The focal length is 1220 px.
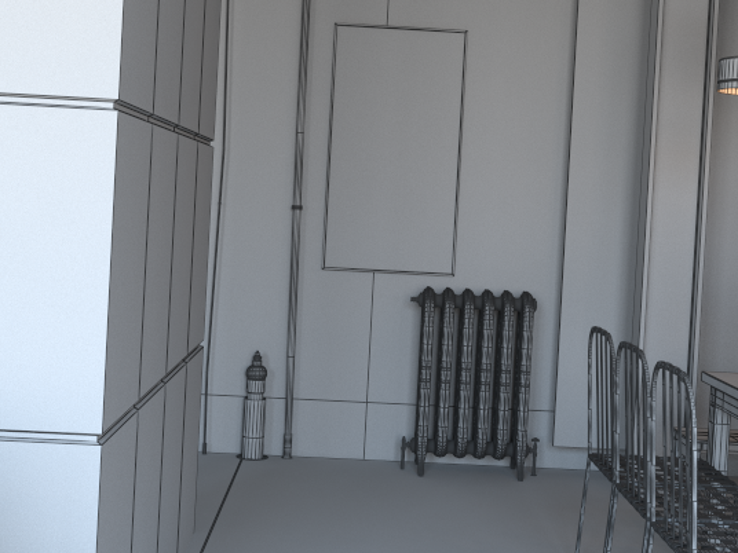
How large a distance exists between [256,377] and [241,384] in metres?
0.17

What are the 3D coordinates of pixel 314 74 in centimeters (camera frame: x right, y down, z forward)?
(-29, -109, 656)

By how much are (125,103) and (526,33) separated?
12.7 feet

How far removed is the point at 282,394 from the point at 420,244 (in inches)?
43.5

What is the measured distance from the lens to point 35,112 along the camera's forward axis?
9.74 feet

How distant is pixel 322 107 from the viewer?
6.57 m

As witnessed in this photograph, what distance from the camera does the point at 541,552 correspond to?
16.6 ft

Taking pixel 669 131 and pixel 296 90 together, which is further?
pixel 296 90

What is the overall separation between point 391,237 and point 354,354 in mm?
667

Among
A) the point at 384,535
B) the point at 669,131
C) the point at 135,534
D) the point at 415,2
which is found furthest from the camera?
the point at 415,2

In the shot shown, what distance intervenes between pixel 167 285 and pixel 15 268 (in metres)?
0.98

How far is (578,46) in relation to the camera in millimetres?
6399

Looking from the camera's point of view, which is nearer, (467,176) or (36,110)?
(36,110)

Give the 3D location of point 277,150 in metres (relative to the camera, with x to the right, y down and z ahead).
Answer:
(-0.49, -0.68, 6.58)

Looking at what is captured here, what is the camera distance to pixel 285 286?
21.8 feet

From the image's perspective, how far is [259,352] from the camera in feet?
21.6

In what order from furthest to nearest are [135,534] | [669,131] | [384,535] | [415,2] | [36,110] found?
[415,2]
[669,131]
[384,535]
[135,534]
[36,110]

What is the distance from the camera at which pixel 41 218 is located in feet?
9.79

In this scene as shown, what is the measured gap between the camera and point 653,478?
3755mm

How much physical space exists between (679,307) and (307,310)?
6.45 feet

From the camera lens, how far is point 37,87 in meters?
2.96

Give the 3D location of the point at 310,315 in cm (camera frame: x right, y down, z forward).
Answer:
(-32, 21, 664)

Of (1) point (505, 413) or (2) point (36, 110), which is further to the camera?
(1) point (505, 413)
